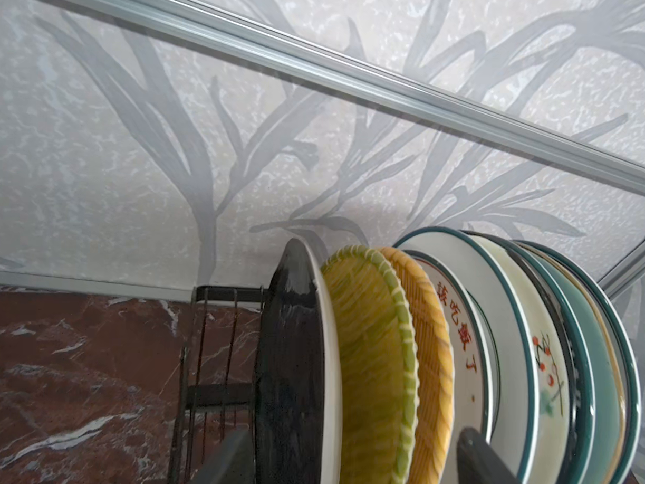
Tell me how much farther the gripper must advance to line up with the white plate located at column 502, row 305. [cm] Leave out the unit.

10.5

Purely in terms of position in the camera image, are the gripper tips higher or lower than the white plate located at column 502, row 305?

lower

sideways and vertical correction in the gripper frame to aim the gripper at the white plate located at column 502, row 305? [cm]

8.4 to the right / 3.1 down

